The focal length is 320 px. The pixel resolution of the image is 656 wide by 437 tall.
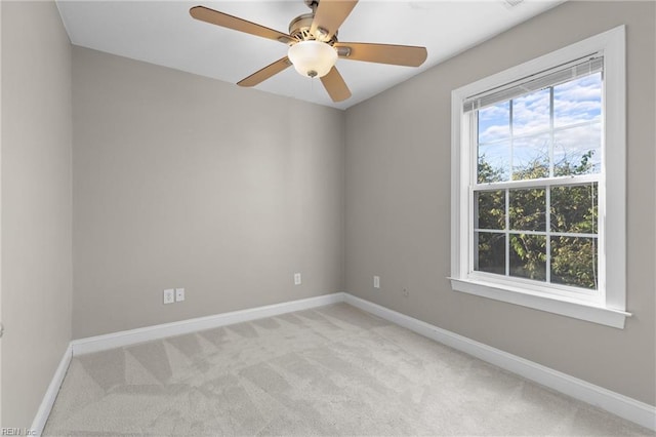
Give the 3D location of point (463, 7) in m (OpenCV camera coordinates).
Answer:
(0.90, -1.40, 2.12)

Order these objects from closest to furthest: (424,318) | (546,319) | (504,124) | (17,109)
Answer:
(17,109), (546,319), (504,124), (424,318)

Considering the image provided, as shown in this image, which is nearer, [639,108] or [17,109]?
[17,109]

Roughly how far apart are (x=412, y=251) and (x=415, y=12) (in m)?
2.03

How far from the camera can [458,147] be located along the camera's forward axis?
2.74 m

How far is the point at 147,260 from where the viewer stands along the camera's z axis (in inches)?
115

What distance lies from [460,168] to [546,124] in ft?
2.19

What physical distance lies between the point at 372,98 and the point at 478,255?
208 centimetres

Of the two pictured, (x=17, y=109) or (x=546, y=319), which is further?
(x=546, y=319)

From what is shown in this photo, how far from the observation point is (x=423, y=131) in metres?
3.05

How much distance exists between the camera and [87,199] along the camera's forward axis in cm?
265

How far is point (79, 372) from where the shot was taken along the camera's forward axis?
2299mm

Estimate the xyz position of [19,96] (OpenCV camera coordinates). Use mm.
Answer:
(-1424, -561, 1480)

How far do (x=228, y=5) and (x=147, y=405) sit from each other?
255 centimetres

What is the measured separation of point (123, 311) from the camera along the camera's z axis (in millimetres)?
2807

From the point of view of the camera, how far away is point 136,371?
2.32 m

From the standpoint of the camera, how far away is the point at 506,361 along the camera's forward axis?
7.76 feet

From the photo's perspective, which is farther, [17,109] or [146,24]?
[146,24]

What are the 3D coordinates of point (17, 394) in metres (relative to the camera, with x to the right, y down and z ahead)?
(-1.37, 0.78, 1.41)

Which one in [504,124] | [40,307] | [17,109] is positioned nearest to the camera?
[17,109]

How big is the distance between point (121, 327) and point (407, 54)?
121 inches

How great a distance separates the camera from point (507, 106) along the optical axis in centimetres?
252

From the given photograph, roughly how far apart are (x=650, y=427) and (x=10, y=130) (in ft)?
11.3
